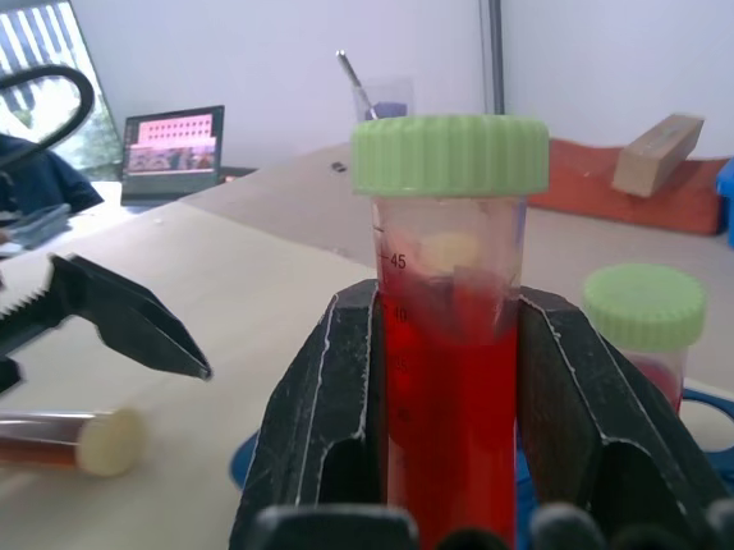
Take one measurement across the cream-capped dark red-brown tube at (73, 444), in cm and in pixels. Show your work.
Actual size ≈ 2.8 cm
Endpoints: (73, 412), (73, 468)
Size in pixels = 468 − 412 = 56 px
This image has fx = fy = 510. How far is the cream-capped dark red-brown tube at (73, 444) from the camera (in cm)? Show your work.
Depth = focal length × actual size / size in pixels = 510 × 2.8 / 56 = 25.5 cm
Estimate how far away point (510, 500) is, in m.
0.093
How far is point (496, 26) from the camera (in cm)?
89.4
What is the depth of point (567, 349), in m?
0.070
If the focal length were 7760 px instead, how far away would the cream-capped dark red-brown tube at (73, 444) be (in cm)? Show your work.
Depth = focal length × actual size / size in pixels = 7760 × 2.8 / 56 = 388.0 cm
